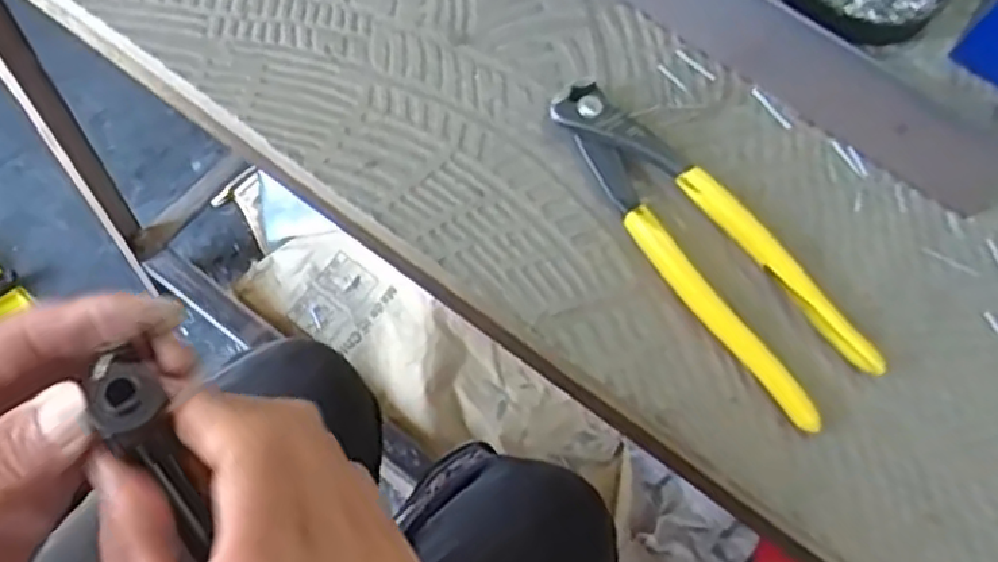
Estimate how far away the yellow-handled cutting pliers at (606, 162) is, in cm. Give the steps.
Edges: (550, 115), (816, 407)
Real span across the line of sight ~ 16.2 cm
Span in pixels = sqrt((816 - 550)**2 + (407 - 115)**2) = 395 px
Focal length ~ 850 px
Distance from the camera = focal length * real span / span in pixels = 850 * 16.2 / 395 = 34.9 cm
